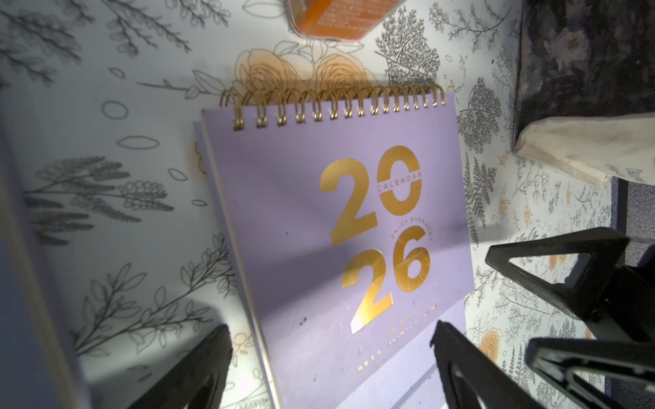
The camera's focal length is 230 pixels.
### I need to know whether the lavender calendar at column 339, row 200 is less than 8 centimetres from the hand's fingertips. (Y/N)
Y

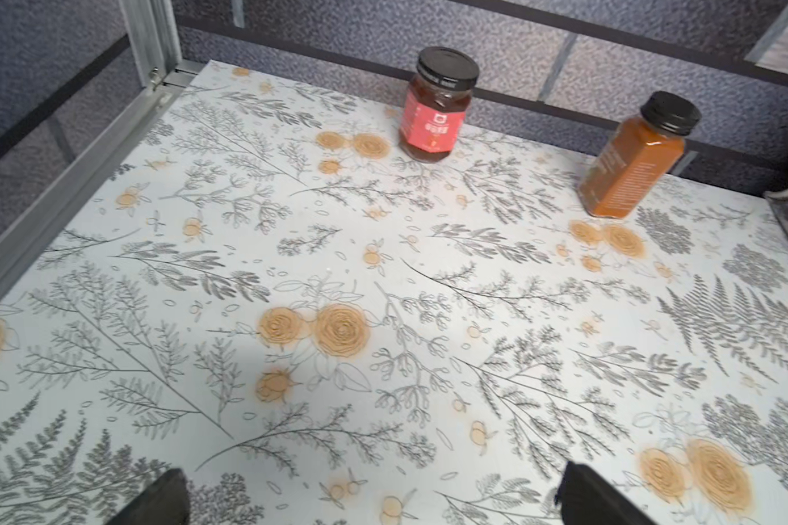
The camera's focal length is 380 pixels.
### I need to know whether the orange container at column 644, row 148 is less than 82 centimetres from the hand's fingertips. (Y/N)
Y

